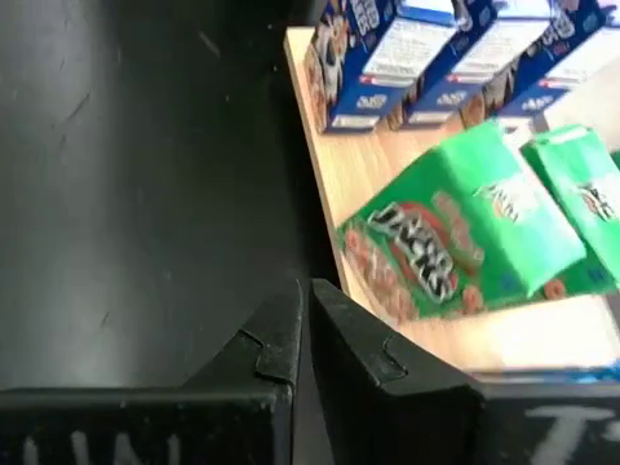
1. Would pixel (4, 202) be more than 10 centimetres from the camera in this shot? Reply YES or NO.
YES
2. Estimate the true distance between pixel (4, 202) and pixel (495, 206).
~30.3 centimetres
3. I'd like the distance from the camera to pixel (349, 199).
~30.7 centimetres
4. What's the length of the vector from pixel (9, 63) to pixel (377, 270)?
~31.7 centimetres
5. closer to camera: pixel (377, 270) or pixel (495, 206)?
pixel (495, 206)
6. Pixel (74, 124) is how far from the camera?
~30.5 centimetres
